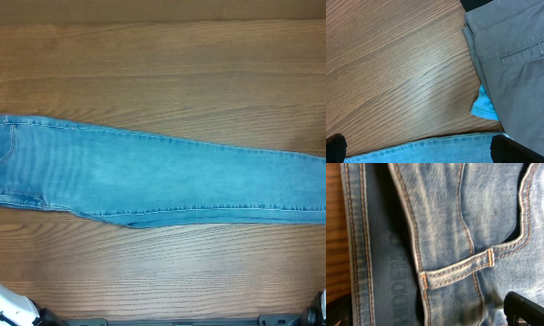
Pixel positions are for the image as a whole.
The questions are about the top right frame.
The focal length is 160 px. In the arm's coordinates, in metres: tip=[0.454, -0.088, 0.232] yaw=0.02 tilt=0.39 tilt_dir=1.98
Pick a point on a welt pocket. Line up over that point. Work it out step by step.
Welt pocket: at (525, 62)
Spot straight below the gripper: (436, 94)
Error right in the picture ≈ 0.156 m
Error up in the picture ≈ 0.064 m
Picture right, in the arm's axes = (cos(yaw), sin(yaw)) = (cos(0.02), sin(0.02)) = (1.000, 0.020)
Picture up, in the arm's axes = (-sin(yaw), cos(yaw)) = (-0.020, 1.000)
Move = error right × picture right + error up × picture up = 0.156 × (1.000, 0.020) + 0.064 × (-0.020, 1.000) = (0.155, 0.067) m
Goal = tip + move = (0.454, -0.088) + (0.155, 0.067) = (0.609, -0.021) m
Length of the move = √(0.155² + 0.067²) = 0.169 m
Lined up already (within 0.02 m)? 0.169 ≥ 0.02, so no
